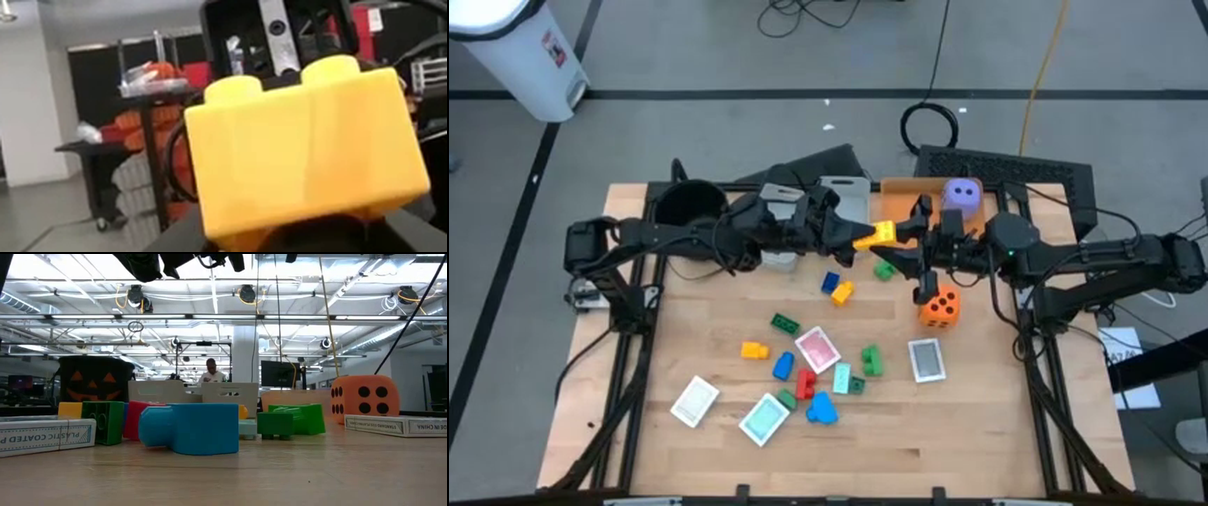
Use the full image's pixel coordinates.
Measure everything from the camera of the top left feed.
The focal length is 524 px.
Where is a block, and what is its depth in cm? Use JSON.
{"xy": [303, 145], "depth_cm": 8.5}
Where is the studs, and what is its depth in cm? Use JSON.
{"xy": [331, 72], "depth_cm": 8.9}
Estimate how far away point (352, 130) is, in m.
0.08
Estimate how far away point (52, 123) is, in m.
5.43
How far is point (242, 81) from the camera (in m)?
0.09
